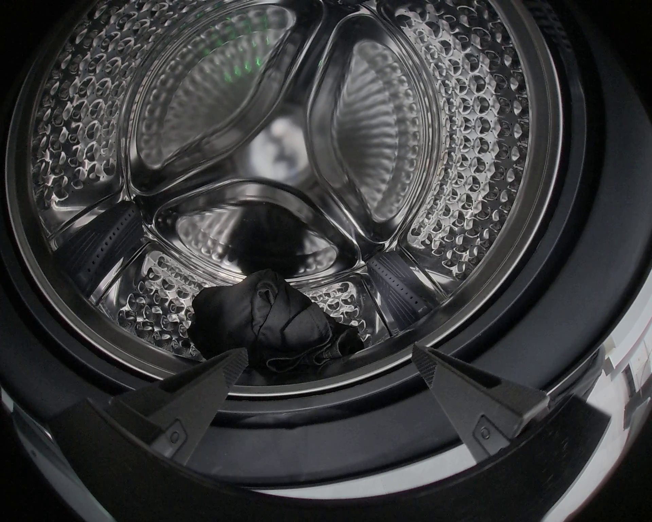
I need to know: is point column 340, row 143 nearer the camera than point column 277, row 111 is?
No.
Do you think point column 385, row 194 or the steel drum near column 285, row 135 is closer to the camera? Reply in plain English.
The steel drum near column 285, row 135 is closer to the camera.
Measured from the camera, is point column 417, row 188 farther than the crumpled black garment near column 264, row 321?
Yes.
